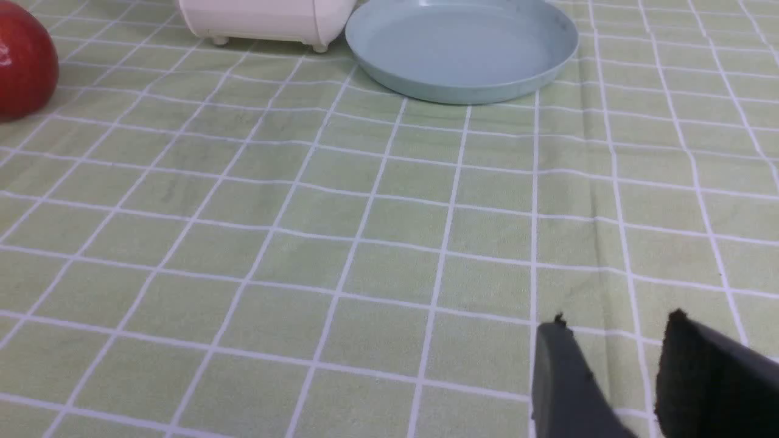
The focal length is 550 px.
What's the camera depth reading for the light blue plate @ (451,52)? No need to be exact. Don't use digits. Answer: four hundred sixty-four millimetres
